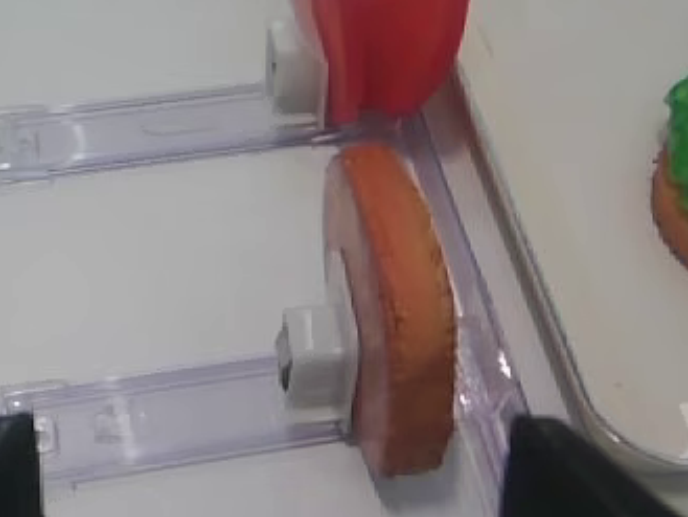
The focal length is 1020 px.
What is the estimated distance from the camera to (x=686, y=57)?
429 millimetres

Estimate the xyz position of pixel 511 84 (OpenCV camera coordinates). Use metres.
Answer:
(0.068, -0.071, 0.421)

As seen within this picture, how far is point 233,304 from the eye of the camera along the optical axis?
14.35 inches

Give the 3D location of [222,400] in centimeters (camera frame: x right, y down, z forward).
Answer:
(-4.1, 4.8, 34.3)

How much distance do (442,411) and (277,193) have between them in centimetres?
14.1

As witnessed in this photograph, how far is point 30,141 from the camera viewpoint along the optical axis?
403mm

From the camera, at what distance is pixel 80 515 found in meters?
0.32

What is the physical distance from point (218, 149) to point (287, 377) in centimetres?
13.0

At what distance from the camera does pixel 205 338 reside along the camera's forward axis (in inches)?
14.03

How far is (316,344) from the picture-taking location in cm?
29.8

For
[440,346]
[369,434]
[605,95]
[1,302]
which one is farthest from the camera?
[605,95]

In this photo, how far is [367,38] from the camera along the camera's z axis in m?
0.37

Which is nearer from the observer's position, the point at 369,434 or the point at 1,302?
the point at 369,434

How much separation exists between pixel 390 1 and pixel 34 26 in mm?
171

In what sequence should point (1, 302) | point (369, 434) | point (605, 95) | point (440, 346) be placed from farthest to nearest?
point (605, 95) → point (1, 302) → point (369, 434) → point (440, 346)

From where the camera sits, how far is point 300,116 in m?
0.40

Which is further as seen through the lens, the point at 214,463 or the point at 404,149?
the point at 404,149

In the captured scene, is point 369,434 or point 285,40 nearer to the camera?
point 369,434

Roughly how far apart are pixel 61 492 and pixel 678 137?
243mm

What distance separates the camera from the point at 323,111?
392mm

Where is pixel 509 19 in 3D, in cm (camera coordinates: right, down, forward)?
(7.0, -10.2, 44.2)

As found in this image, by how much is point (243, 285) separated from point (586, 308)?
4.72 inches

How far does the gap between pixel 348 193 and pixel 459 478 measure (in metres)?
0.10
